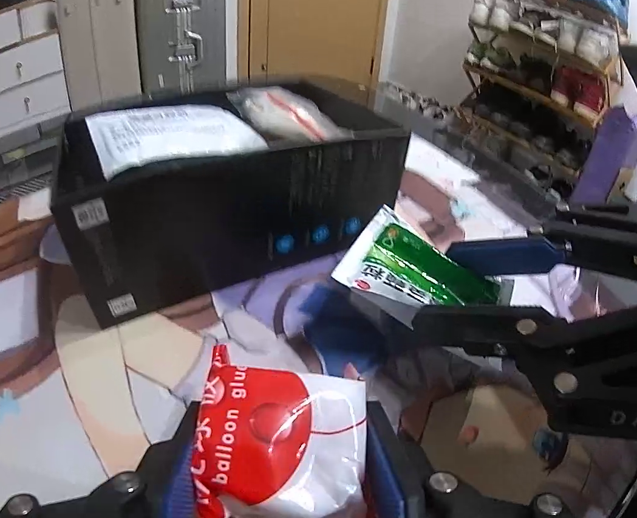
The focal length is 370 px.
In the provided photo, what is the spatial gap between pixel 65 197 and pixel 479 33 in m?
1.767

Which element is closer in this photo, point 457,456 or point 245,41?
point 457,456

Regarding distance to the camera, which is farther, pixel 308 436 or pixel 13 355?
pixel 13 355

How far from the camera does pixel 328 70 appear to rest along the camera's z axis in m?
2.018

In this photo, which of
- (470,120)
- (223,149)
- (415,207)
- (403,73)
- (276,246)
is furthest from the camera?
(403,73)

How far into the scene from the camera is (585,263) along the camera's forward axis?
15.3 cm

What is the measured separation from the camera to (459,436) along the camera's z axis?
13.1 cm

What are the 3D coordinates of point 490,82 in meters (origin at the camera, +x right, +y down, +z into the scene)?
(0.767, -0.802, 1.397)

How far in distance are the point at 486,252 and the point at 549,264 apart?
0.112ft

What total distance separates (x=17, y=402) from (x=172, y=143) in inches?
5.31

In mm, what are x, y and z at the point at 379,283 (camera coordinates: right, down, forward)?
(27, 10, 163)

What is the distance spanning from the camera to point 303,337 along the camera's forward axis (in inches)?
6.32

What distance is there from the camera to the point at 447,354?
0.536ft

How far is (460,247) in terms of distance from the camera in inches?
7.26

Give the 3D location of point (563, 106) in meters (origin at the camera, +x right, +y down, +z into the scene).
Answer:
(0.869, -0.570, 1.032)

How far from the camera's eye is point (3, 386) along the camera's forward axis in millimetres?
118

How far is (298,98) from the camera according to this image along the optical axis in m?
0.230

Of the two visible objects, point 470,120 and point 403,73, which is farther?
point 403,73

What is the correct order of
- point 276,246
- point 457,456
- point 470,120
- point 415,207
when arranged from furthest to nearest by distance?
point 470,120 > point 415,207 > point 276,246 > point 457,456

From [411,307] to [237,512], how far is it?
10.9cm

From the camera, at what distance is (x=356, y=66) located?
6.784 ft

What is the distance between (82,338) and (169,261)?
0.190ft
